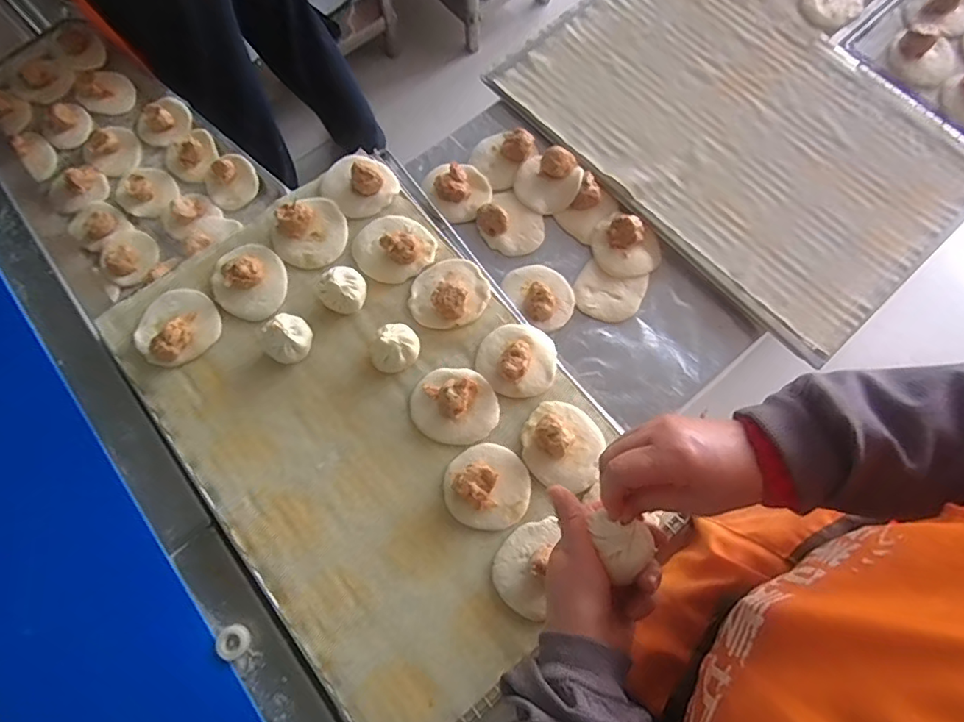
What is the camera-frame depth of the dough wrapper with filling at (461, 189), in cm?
70.3
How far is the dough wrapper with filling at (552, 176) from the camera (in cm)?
70.7
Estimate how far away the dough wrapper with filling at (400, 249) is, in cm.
63.3
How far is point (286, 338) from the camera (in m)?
0.569
